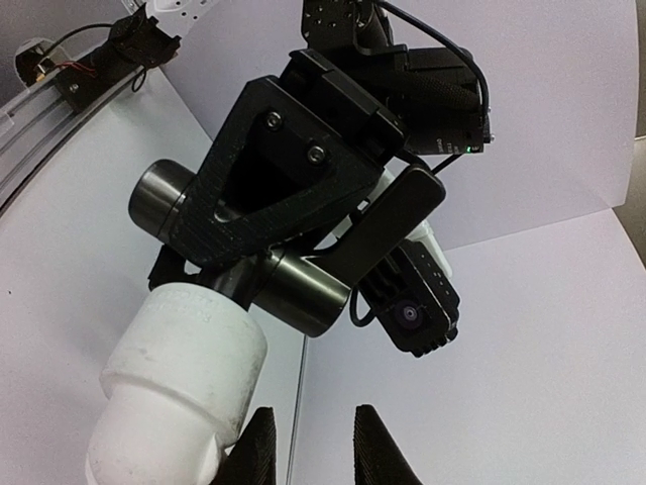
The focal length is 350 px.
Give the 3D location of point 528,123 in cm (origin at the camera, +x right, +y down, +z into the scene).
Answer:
(45.9, -25.8, 62.5)

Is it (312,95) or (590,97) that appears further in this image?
(590,97)

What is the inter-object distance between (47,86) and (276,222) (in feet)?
1.565

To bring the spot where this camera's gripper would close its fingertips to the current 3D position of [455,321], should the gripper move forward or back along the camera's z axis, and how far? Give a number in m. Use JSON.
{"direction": "forward", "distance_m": 0.051}

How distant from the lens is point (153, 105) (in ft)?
1.851

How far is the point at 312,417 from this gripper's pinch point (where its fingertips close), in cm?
77.4

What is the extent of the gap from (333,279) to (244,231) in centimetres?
3.8

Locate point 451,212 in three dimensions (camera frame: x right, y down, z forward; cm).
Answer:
(34.9, -7.9, 84.6)

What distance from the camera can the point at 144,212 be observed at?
0.347ft

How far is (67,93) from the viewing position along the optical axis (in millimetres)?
367

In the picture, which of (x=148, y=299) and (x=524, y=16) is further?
(x=524, y=16)

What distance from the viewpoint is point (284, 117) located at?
0.125m

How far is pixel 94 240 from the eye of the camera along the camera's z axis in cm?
40.6

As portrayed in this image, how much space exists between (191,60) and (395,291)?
2.158 feet

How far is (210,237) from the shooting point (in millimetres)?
96

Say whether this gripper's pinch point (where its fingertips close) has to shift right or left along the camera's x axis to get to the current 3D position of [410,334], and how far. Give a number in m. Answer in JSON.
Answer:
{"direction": "right", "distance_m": 0.042}

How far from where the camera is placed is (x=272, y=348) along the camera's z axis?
74.6 centimetres

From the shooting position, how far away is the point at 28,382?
0.269 meters

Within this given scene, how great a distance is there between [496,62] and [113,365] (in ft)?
2.370

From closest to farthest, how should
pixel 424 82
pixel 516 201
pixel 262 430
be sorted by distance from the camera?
pixel 262 430 < pixel 424 82 < pixel 516 201

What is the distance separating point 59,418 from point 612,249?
1137 millimetres

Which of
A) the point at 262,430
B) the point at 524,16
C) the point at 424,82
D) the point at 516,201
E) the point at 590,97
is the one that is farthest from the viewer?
the point at 516,201

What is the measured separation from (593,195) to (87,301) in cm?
110.6

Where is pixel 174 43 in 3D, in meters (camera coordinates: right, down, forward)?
(-0.194, -0.273, 0.396)

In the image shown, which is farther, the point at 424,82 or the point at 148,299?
the point at 424,82

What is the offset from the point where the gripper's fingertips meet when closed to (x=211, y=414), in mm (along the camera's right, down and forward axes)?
(-24, -16, -30)

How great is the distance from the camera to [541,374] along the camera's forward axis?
60.3 cm
